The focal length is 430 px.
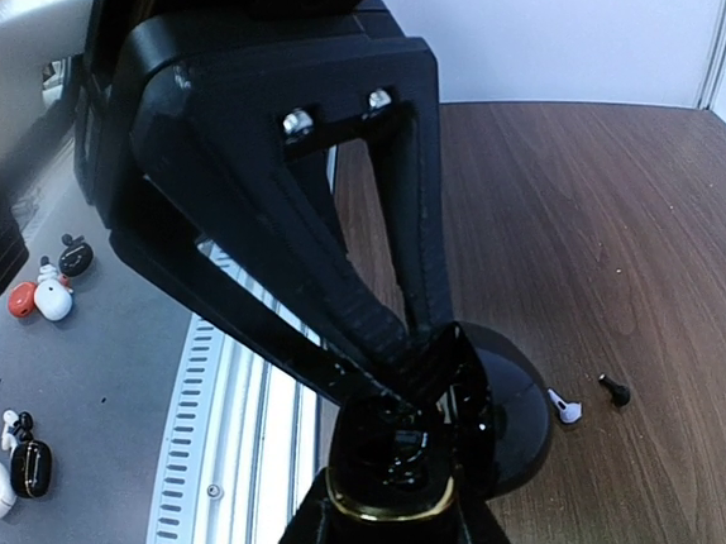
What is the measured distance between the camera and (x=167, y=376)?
346mm

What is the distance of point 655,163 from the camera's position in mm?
483

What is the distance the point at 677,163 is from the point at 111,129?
655mm

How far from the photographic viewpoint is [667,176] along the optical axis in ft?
1.518

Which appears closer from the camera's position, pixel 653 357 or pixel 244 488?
pixel 244 488

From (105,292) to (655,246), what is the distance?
1.990ft

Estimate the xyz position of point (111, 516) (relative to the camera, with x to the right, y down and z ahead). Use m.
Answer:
(-0.200, 0.193, 0.261)

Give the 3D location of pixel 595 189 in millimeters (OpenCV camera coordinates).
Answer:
(279, -99, 458)

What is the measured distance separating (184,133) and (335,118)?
0.102ft

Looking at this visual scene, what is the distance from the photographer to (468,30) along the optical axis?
58.0 centimetres

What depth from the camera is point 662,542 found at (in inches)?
8.21

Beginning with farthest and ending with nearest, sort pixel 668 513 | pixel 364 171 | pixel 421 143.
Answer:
pixel 364 171 → pixel 668 513 → pixel 421 143

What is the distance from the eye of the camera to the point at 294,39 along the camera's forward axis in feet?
0.217

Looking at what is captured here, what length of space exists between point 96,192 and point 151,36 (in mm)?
53

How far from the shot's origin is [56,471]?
0.936 ft

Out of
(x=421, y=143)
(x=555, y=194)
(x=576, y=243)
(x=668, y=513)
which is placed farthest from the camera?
(x=555, y=194)

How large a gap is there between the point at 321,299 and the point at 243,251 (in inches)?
0.60

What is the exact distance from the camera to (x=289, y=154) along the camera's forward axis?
2.78 inches

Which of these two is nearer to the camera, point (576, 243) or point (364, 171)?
point (576, 243)

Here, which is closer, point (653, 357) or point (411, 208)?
point (411, 208)

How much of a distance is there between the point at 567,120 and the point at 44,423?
2.490 feet

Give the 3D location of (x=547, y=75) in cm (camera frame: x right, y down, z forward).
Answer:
(30.8, -33.1, 62.4)

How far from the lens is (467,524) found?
0.061 metres
